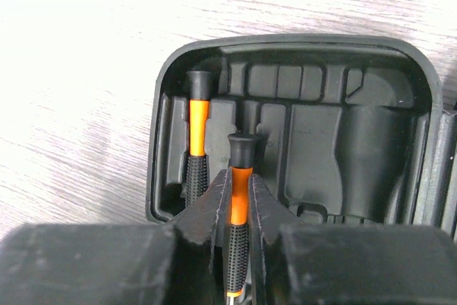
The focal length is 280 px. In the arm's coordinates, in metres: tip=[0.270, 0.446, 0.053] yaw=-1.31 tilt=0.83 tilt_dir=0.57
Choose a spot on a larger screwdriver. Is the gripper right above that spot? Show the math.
Larger screwdriver: pixel (241, 140)
Going straight down, the gripper lands at: (240, 180)
Error right in the image ≈ 0.004 m
Error up in the image ≈ 0.022 m
Image right, in the arm's axes = (cos(yaw), sin(yaw)) = (cos(-1.31), sin(-1.31)) = (0.258, -0.966)
Image up, in the arm's axes = (-sin(yaw), cos(yaw)) = (0.966, 0.258)
Move = error right * image right + error up * image up = 0.004 * (0.258, -0.966) + 0.022 * (0.966, 0.258) = (0.022, 0.002) m
Target = tip + move = (0.270, 0.446) + (0.022, 0.002) = (0.292, 0.448) m
Length of the move = sqrt(0.022^2 + 0.002^2) = 0.022 m
Lined up (within 0.02 m)? 0.022 >= 0.02, so no
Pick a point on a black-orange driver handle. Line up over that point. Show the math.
Black-orange driver handle: pixel (200, 77)
Going straight down, the gripper lands at: (240, 180)
Error right in the image ≈ -0.026 m
Error up in the image ≈ 0.055 m
Image right, in the arm's axes = (cos(yaw), sin(yaw)) = (cos(-1.31), sin(-1.31)) = (0.258, -0.966)
Image up, in the arm's axes = (-sin(yaw), cos(yaw)) = (0.966, 0.258)
Move = error right * image right + error up * image up = -0.026 * (0.258, -0.966) + 0.055 * (0.966, 0.258) = (0.046, 0.039) m
Target = tip + move = (0.270, 0.446) + (0.046, 0.039) = (0.316, 0.485) m
Length of the move = sqrt(0.046^2 + 0.039^2) = 0.060 m
Lined up already (within 0.02 m)? 0.060 >= 0.02, so no
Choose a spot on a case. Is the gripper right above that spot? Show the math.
Case: pixel (372, 157)
Going straight down, the gripper lands at: (240, 180)
Error right in the image ≈ 0.066 m
Error up in the image ≈ 0.014 m
Image right, in the arm's axes = (cos(yaw), sin(yaw)) = (cos(-1.31), sin(-1.31)) = (0.258, -0.966)
Image up, in the arm's axes = (-sin(yaw), cos(yaw)) = (0.966, 0.258)
Move = error right * image right + error up * image up = 0.066 * (0.258, -0.966) + 0.014 * (0.966, 0.258) = (0.031, -0.060) m
Target = tip + move = (0.270, 0.446) + (0.031, -0.060) = (0.301, 0.386) m
Length of the move = sqrt(0.031^2 + (-0.060)^2) = 0.068 m
Lined up (within 0.02 m)? 0.068 >= 0.02, so no
